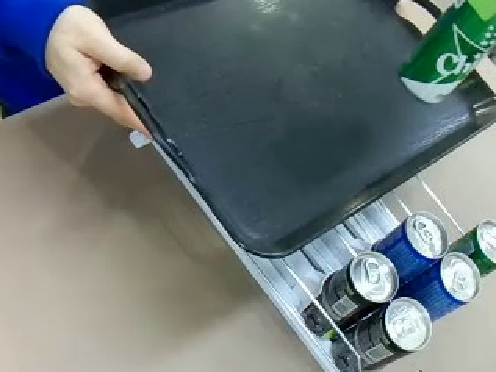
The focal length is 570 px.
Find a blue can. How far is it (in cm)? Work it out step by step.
Pixel: (416, 244)
Edge pixels: (398, 225), (431, 265)
Size in the image = sqrt((431 - 398)**2 + (265 - 225)**2) = 52 px
Physical size ~ 5.1 cm
Distance = focal length * physical size / size in the image = 570 * 5.1 / 52 = 55.9 cm
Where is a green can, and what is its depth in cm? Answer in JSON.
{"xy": [485, 11], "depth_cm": 37.2}
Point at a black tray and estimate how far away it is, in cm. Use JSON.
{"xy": [277, 100], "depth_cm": 50.7}
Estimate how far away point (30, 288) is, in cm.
54.9
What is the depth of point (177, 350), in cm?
56.4
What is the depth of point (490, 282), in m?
0.717
